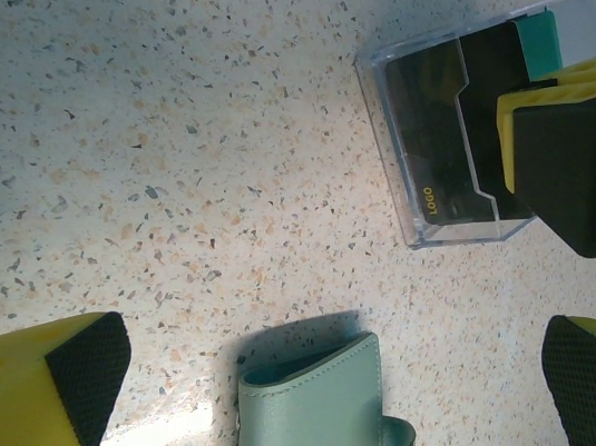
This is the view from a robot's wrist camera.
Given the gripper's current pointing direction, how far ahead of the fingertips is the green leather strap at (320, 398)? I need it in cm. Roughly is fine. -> 4 cm.
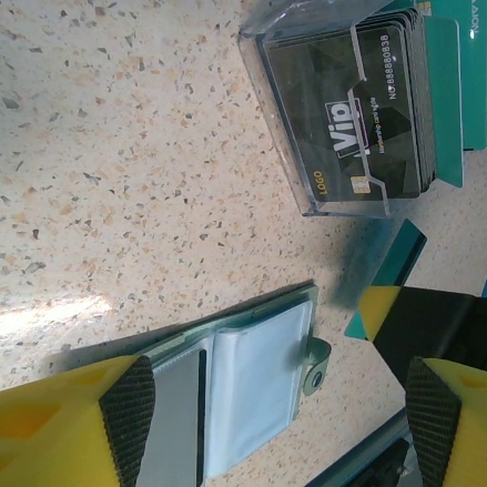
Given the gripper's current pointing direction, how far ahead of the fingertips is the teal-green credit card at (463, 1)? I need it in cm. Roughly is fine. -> 14 cm.
